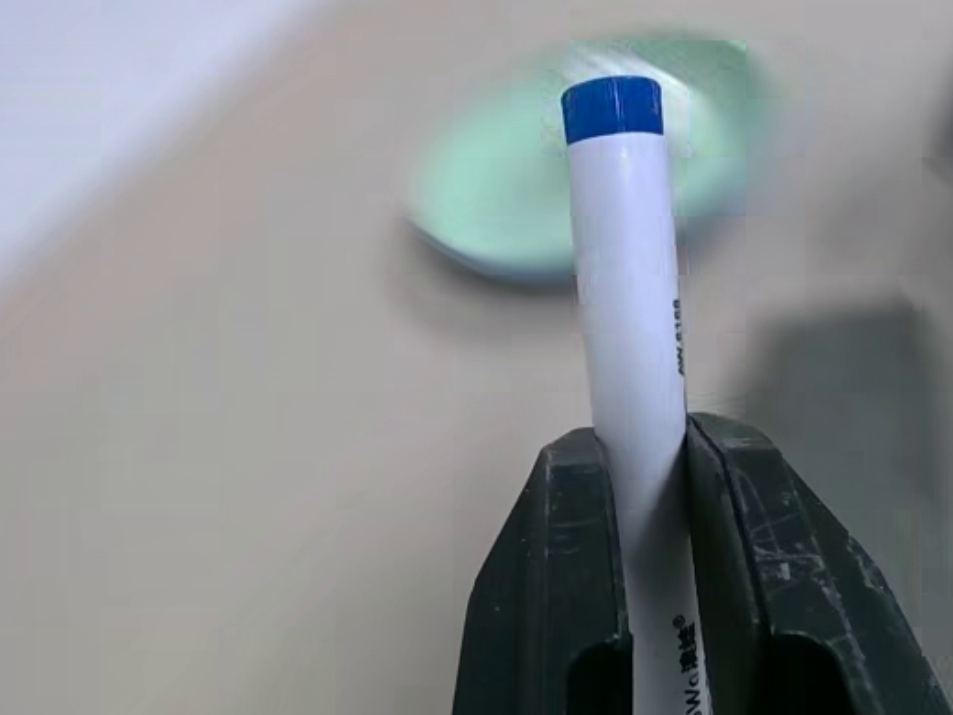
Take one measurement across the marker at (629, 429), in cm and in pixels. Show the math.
Actual size ≈ 1.2 cm
Edges: (596, 432), (685, 425)
Apparent size = √((685 − 596)² + (432 − 425)²) = 89 px
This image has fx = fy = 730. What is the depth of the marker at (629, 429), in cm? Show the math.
Depth = focal length × actual size ÷ apparent size = 730 × 1.2 ÷ 89 = 9.8 cm
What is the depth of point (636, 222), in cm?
9.4
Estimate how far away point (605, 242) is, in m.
0.094
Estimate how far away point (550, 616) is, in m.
0.063
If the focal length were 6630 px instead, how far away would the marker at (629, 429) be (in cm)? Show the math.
Depth = focal length × actual size ÷ apparent size = 6630 × 1.2 ÷ 89 = 89.4 cm
